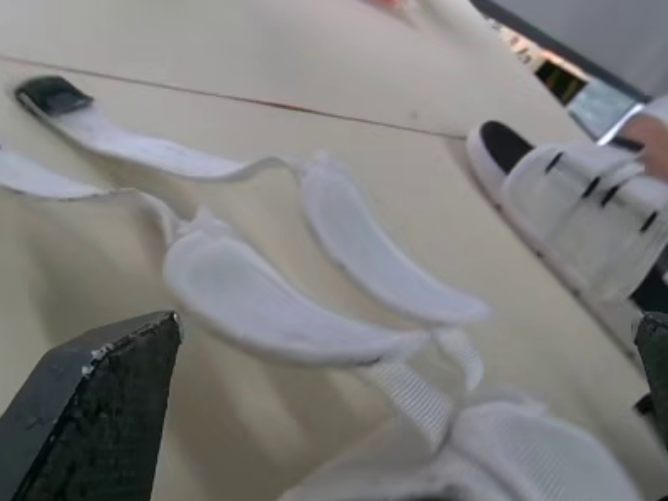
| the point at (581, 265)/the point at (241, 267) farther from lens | the point at (581, 265) |
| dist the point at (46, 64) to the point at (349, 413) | 0.160 meters |
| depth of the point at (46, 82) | 0.222 meters |
